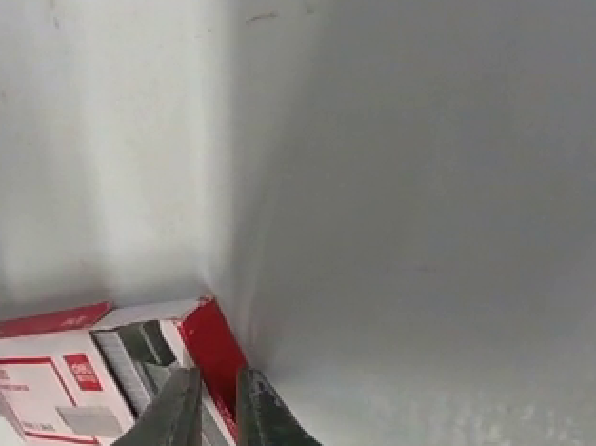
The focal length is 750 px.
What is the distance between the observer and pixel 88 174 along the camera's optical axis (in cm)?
15.4

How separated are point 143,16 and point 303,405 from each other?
0.263ft

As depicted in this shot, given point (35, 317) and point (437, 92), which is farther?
point (35, 317)

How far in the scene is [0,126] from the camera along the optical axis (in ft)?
0.537

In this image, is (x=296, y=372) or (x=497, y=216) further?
(x=296, y=372)

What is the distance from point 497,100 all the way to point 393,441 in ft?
0.232

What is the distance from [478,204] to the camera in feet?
0.353

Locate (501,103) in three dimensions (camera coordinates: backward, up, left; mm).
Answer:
(-99, 15, -26)

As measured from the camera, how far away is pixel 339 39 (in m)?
0.108

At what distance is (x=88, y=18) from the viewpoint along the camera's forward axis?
0.133m

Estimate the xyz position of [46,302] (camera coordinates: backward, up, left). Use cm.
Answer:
(-19.0, -2.1, 6.6)

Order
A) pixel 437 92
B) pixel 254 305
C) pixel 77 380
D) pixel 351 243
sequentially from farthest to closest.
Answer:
pixel 77 380 > pixel 254 305 > pixel 351 243 > pixel 437 92

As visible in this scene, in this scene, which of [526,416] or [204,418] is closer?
[526,416]

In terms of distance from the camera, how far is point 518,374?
0.117 meters

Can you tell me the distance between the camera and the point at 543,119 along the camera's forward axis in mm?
97

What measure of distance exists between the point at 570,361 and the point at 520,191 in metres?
0.027

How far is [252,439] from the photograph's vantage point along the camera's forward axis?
10.1cm

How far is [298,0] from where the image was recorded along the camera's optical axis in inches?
4.27

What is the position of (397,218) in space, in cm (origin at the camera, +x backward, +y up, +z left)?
(-11.6, 0.1, -1.5)

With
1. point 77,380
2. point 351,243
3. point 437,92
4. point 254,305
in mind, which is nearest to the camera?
point 437,92

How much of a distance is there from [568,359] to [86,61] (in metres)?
0.097

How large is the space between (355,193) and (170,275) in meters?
0.053
